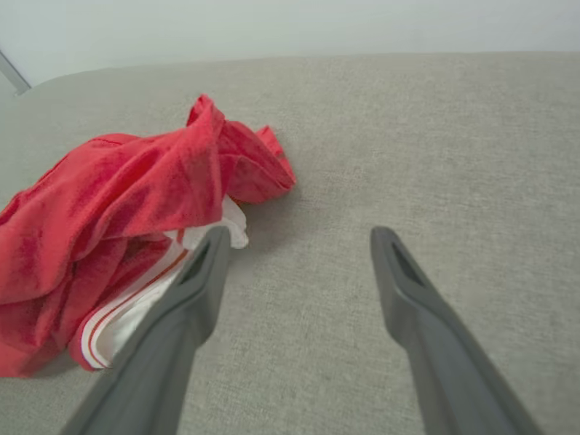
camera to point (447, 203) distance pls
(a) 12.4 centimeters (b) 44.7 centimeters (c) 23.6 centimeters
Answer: (c)
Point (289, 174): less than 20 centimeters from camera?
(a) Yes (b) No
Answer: (b)
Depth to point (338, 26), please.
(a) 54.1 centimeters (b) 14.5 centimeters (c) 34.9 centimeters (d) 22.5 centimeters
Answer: (a)
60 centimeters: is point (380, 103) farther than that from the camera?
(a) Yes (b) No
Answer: (b)
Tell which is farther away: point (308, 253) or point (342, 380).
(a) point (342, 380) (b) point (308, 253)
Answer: (b)
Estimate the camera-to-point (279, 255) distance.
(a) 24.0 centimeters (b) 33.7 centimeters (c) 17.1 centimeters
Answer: (a)
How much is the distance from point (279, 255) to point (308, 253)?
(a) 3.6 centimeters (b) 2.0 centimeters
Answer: (b)
